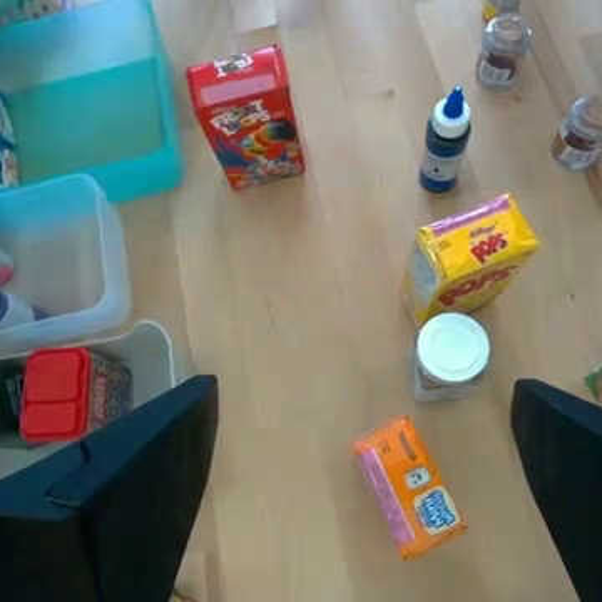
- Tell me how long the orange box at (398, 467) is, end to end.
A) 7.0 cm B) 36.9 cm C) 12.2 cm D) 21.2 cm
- A
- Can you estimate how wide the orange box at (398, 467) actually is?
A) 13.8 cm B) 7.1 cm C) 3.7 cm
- C
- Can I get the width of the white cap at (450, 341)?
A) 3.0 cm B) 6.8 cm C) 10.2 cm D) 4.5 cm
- D
